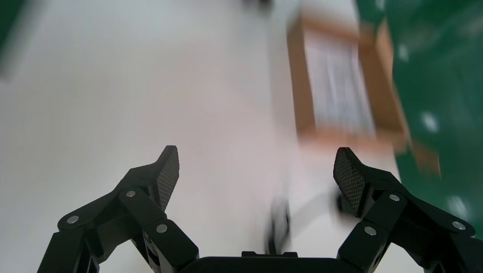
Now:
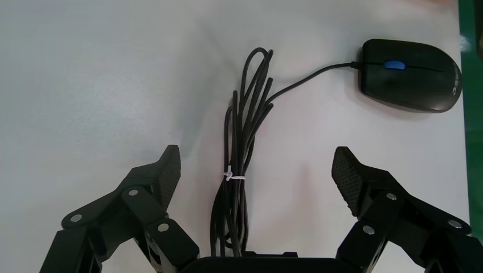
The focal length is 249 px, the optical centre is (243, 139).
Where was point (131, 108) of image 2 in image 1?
[211, 235]
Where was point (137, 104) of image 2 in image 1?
[214, 232]
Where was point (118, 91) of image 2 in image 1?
[204, 226]
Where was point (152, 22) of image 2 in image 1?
[220, 183]
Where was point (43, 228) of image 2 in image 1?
out of view
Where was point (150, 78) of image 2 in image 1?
[220, 216]
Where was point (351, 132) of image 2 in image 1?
[338, 236]
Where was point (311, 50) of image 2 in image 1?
[307, 187]
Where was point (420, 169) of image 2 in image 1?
[387, 257]
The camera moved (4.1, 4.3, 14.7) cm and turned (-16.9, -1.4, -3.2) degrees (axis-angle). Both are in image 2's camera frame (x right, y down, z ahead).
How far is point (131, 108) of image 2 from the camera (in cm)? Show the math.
Match in image 1: (211, 235)
Lens distortion: small
With the camera's turn undone = (211, 235) rotated by (16.9, 1.4, 3.2) degrees = (216, 155)
Shift in x = 216 − 131 = 85 px
Pixels from centre = 216 − 243 = -27 px
Depth = (focal length × move right − pixels from centre × move ahead) / shift = (249 × 4.1 − (-27) × 14.7) / 85 = (1020.9 − (-396.9)) / 85 = 1417.8 / 85 = 16.7 cm
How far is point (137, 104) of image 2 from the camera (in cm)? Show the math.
Match in image 1: (214, 232)
Lens distortion: small
With the camera's turn undone = (214, 232) rotated by (16.9, 1.4, 3.2) degrees = (219, 153)
Shift in x = 219 − 137 = 82 px
Pixels from centre = 219 − 243 = -24 px
Depth = (focal length × move right − pixels from centre × move ahead) / shift = (249 × 4.1 − (-24) × 14.7) / 82 = (1020.9 − (-352.8)) / 82 = 1373.7 / 82 = 16.8 cm
